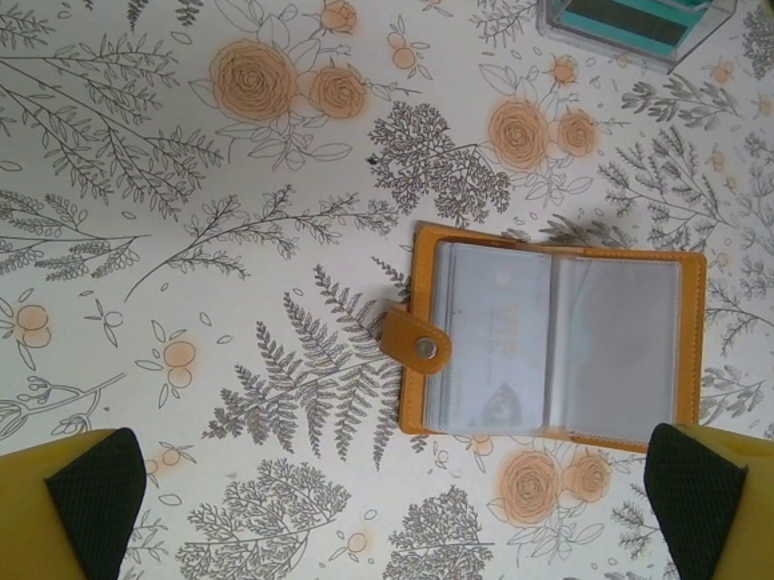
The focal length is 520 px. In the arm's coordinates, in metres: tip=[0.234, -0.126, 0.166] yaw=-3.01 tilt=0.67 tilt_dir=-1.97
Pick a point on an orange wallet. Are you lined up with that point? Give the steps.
Orange wallet: at (415, 343)
Where the gripper would land if it went straight down: (265, 373)
Error right in the picture ≈ 0.058 m
Error up in the picture ≈ 0.013 m
Picture right, in the arm's axes = (cos(yaw), sin(yaw)) = (cos(-3.01), sin(-3.01)) = (-0.991, -0.131)
Picture up, in the arm's axes = (-sin(yaw), cos(yaw)) = (0.131, -0.991)
Move = error right × picture right + error up × picture up = 0.058 × (-0.991, -0.131) + 0.013 × (0.131, -0.991) = (-0.056, -0.020) m
New position = tip + move = (0.234, -0.126) + (-0.056, -0.020) = (0.178, -0.146) m
Length of the move = √((-0.056)² + (-0.020)²) = 0.059 m
Lined up (within 0.02 m)? 0.059 ≥ 0.02, so no
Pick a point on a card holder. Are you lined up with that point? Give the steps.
Card holder: at (594, 354)
Where the gripper would land if it went straight down: (265, 373)
Error right in the picture ≈ 0.170 m
Error up in the picture ≈ 0.004 m
Picture right, in the arm's axes = (cos(yaw), sin(yaw)) = (cos(-3.01), sin(-3.01)) = (-0.991, -0.131)
Picture up, in the arm's axes = (-sin(yaw), cos(yaw)) = (0.131, -0.991)
Move = error right × picture right + error up × picture up = 0.170 × (-0.991, -0.131) + 0.004 × (0.131, -0.991) = (-0.168, -0.026) m
New position = tip + move = (0.234, -0.126) + (-0.168, -0.026) = (0.066, -0.152) m
Length of the move = √((-0.168)² + (-0.026)²) = 0.170 m
Lined up (within 0.02 m)? 0.170 ≥ 0.02, so no
